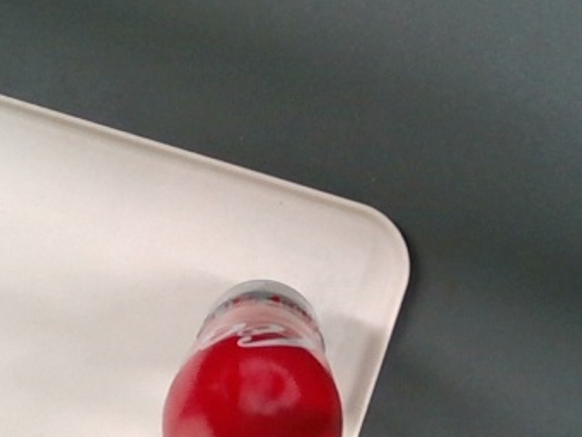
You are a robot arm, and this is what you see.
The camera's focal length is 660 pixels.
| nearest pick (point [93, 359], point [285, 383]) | point [285, 383] |
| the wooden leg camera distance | can't see any wooden leg |
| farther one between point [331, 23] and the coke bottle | point [331, 23] |
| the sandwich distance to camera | not in view |
